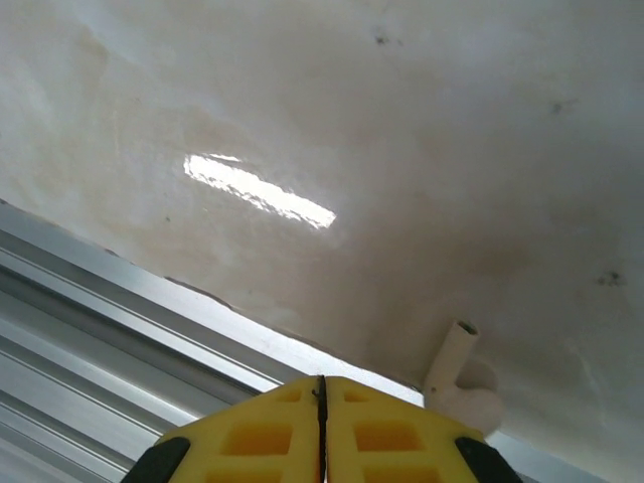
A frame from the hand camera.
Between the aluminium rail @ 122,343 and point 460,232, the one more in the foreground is point 460,232.
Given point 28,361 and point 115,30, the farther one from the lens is point 28,361.
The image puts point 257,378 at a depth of 4.7 inches.
